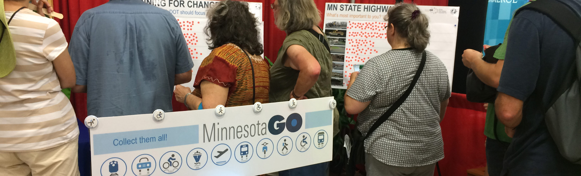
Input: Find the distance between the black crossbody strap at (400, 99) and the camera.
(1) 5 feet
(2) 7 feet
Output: 2
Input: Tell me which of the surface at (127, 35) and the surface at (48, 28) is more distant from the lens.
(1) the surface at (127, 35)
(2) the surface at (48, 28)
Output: 1
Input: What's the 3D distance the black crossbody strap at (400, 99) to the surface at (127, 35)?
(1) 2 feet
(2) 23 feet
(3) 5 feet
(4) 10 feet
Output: 3
